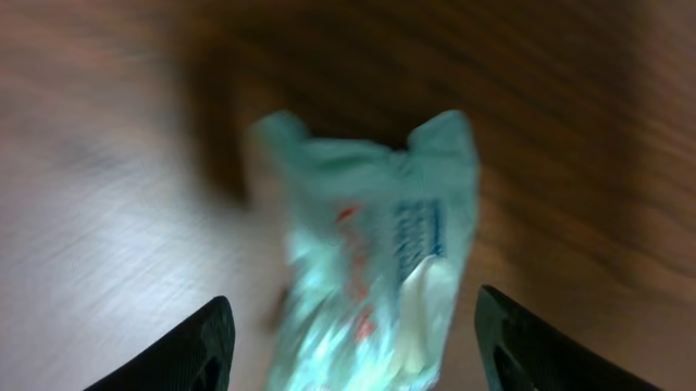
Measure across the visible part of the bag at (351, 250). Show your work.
True span ≈ 7.6 cm
Opposite edges: (288, 251), (468, 250)
Span in pixels = √((468 - 288)² + (251 - 250)²) = 180 px
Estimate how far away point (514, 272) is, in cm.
17.3
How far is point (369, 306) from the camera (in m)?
0.13
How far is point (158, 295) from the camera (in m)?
0.13
